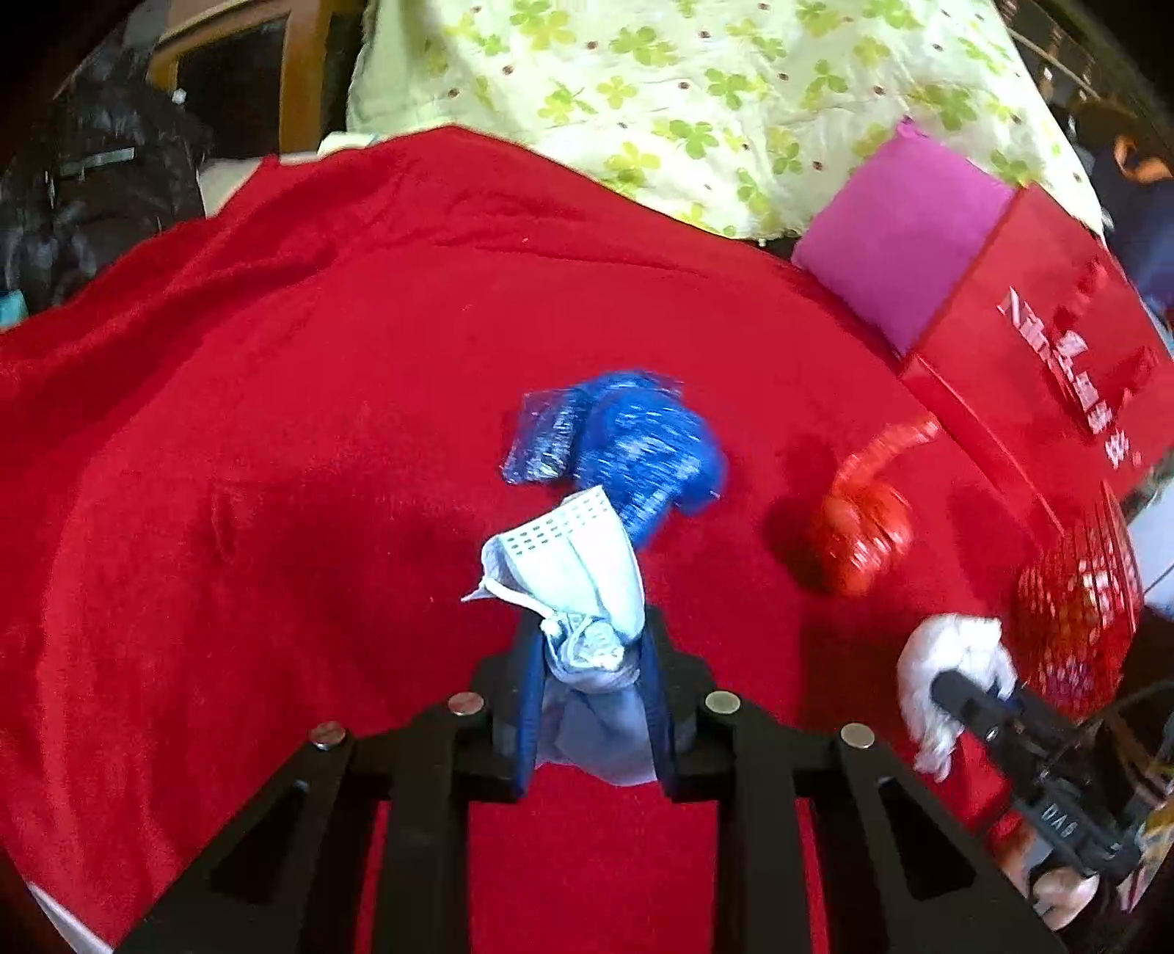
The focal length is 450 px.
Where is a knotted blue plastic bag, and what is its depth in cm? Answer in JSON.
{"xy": [631, 448], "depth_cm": 19.7}
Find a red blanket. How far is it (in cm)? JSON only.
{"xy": [293, 441], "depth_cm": 22.0}
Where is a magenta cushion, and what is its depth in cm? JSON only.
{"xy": [895, 235], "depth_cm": 42.6}
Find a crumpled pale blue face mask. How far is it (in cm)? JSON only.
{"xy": [571, 580], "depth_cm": 10.5}
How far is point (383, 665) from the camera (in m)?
0.167
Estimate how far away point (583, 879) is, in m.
0.131
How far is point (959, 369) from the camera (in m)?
0.356
